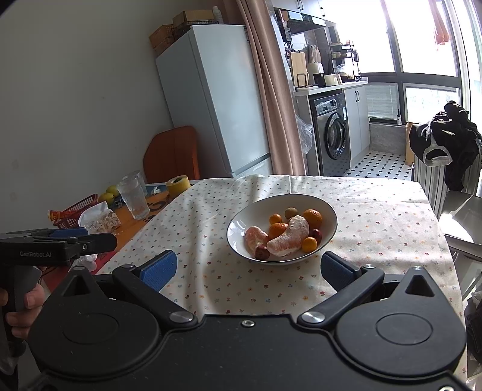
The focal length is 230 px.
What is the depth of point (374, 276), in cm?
7.6
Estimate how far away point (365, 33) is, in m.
1.88
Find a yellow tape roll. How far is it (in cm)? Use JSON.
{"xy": [179, 183], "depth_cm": 71.5}
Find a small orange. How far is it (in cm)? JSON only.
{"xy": [312, 216], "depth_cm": 39.7}
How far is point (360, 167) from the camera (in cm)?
221.3
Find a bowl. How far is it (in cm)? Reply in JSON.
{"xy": [256, 213], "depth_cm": 48.1}
